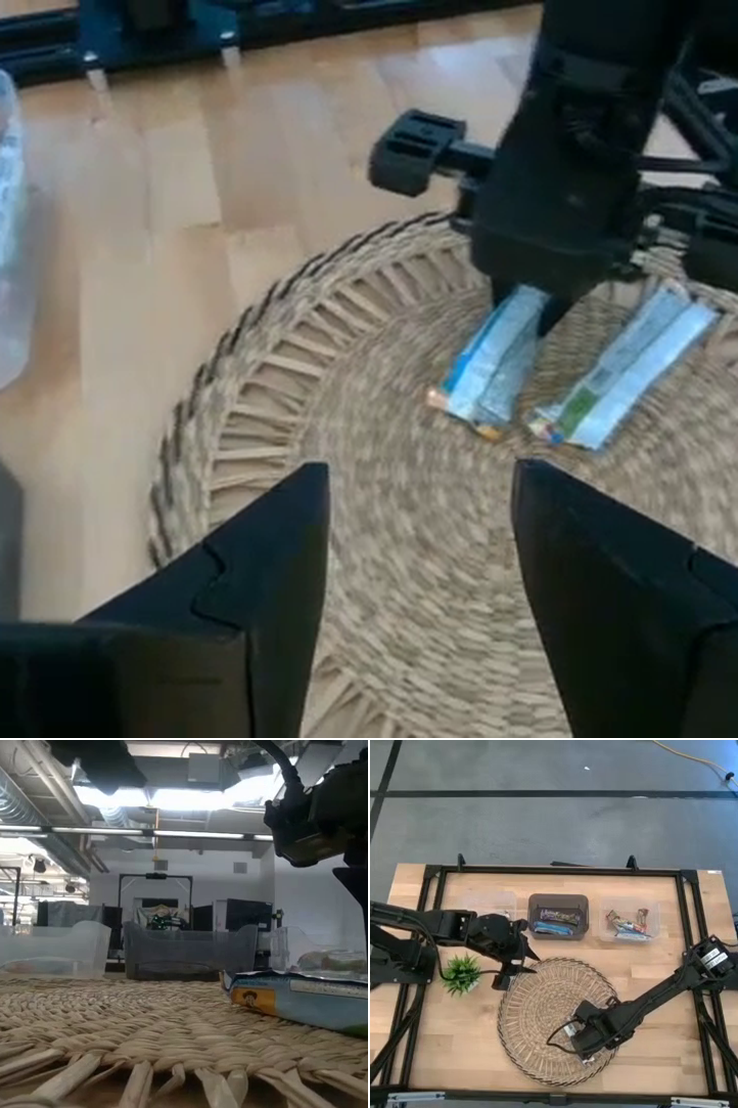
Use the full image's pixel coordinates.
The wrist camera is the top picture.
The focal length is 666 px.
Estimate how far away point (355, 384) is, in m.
0.357
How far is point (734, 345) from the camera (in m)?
0.362
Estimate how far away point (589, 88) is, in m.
0.254
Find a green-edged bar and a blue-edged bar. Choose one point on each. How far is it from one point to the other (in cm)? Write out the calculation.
Green-edged bar: pixel (625, 366), depth ≈ 33.5 cm
Blue-edged bar: pixel (493, 366), depth ≈ 34.5 cm
Difference across the image ≈ 6.5 cm
Depth difference = 34.5 − 33.5 = 1.0 cm
Total distance = √(difference across the image² + depth difference²) = √(6.5² + 1.0²) = 6.6 cm
